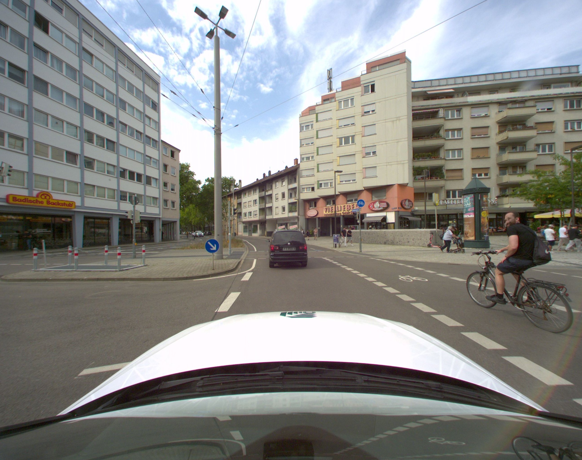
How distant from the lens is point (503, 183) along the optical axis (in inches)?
1137

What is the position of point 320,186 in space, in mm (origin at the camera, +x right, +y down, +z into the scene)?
(4253, -6953, 36226)

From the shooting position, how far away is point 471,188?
16142mm

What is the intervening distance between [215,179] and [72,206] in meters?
19.0

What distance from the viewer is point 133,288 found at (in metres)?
6.76

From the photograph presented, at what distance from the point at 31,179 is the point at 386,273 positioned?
28.3 m

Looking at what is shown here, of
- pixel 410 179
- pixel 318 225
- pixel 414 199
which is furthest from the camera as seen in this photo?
pixel 318 225

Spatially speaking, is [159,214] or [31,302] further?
[159,214]

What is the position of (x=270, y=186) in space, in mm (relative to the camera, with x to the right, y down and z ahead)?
(-5888, -9795, 51457)

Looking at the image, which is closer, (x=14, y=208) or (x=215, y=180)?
(x=215, y=180)

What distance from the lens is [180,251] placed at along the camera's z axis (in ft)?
60.1

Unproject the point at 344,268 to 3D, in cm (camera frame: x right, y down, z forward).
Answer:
(209, 169, 926)

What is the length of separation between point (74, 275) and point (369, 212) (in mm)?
29219

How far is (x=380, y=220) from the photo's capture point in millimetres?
27593

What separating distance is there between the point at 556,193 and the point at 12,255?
43.6 metres

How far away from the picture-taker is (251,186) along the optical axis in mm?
55044

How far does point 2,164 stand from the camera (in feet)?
55.1

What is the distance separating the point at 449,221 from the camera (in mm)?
29831

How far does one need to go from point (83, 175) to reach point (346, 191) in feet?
102

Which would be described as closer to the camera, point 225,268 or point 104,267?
point 225,268

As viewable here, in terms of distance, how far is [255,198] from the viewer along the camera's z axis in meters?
55.2

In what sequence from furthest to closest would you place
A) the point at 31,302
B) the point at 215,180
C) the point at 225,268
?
the point at 215,180
the point at 225,268
the point at 31,302

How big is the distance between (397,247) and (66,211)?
31175mm
